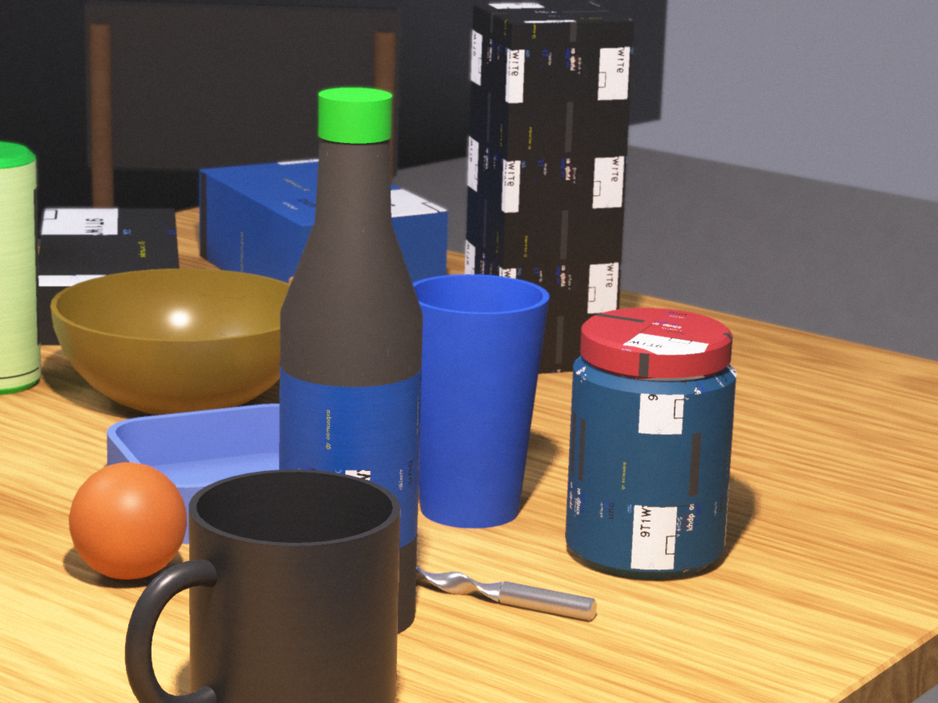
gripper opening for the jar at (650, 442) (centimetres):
7.4
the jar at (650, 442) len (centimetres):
12.6
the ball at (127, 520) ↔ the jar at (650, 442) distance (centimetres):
23.5
